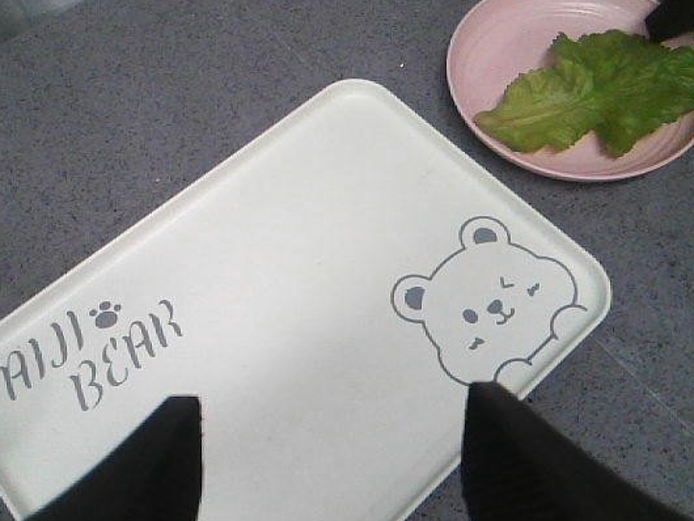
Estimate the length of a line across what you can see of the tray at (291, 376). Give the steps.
Physical size ≈ 25.9 cm
Endpoints: (137, 224), (419, 501)
Apparent size = sqrt((419 - 137)^2 + (501 - 224)^2) = 395 px
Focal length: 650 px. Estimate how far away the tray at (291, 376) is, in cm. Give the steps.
Depth = focal length * physical size / apparent size = 650 * 25.9 / 395 = 42.6 cm
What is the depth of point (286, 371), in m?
0.41
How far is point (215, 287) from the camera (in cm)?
43.8
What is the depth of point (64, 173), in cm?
48.5
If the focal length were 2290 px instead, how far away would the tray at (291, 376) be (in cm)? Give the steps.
Depth = focal length * physical size / apparent size = 2290 * 25.9 / 395 = 150.2 cm
